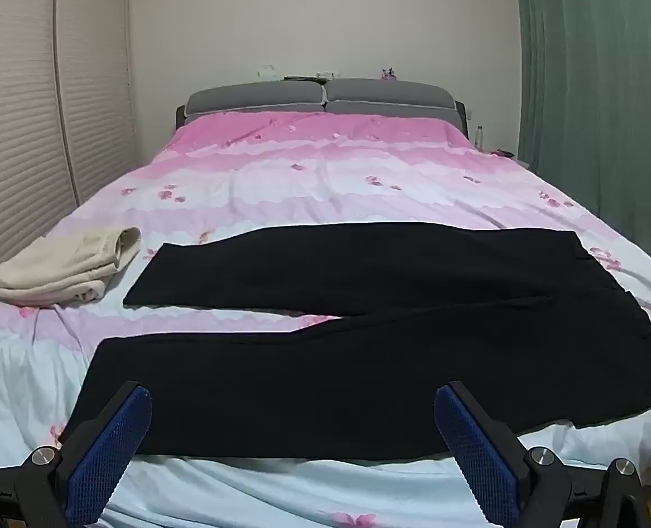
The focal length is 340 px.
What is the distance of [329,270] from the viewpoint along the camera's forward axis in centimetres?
55.7

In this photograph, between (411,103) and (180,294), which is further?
(411,103)

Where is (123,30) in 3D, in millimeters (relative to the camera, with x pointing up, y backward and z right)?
(1755, -1749, -1401)

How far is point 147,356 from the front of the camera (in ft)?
1.268

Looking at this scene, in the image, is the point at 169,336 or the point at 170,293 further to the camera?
the point at 170,293

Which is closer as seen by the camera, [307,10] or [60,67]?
[60,67]

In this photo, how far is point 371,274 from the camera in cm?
54.4

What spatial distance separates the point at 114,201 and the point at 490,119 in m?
2.599

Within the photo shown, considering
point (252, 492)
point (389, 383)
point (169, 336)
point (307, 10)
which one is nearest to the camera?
point (252, 492)

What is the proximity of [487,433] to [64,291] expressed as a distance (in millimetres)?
628

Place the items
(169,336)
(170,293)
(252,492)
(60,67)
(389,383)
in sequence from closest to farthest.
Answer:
(252,492)
(389,383)
(169,336)
(170,293)
(60,67)

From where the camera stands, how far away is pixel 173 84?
2.106m

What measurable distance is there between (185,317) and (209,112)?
6.172ft

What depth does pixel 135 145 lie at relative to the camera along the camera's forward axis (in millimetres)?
2209

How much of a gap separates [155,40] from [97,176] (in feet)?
3.832

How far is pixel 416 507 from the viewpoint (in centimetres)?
24.0

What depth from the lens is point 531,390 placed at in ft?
1.143

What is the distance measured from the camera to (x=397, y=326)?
1.489 feet

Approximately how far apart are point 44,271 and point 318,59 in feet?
7.430

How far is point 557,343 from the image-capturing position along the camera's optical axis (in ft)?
1.357

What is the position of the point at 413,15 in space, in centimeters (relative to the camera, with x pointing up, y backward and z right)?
(182.6, -197.2, 68.3)

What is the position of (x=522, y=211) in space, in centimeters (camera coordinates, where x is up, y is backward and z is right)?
(14.3, -78.7, 51.7)

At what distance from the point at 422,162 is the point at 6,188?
5.484 ft
